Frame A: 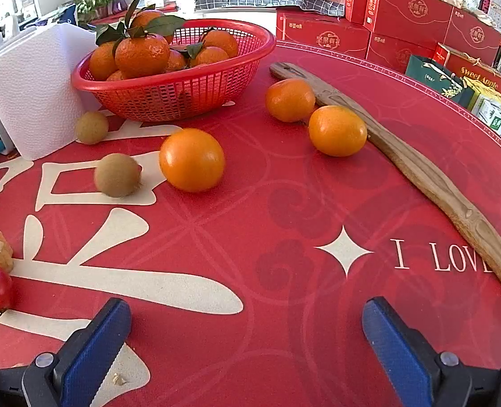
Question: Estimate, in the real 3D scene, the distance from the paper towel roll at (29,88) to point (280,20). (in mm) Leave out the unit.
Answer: 1277

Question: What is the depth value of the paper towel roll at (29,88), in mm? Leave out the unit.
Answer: 140

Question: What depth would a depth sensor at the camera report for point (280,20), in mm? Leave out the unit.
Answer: 1099

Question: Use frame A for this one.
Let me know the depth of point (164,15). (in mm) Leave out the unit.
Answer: 178

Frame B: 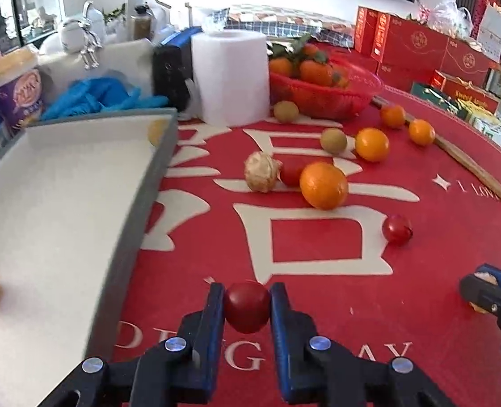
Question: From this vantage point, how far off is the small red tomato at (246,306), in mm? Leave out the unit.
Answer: 104

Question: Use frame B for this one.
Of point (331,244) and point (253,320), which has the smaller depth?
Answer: point (253,320)

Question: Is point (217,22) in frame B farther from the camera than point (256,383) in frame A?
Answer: yes

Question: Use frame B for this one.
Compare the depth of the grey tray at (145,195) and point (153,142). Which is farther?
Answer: point (153,142)

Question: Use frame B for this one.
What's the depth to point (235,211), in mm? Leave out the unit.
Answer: 206

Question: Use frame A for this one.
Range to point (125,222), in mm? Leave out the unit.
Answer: 140

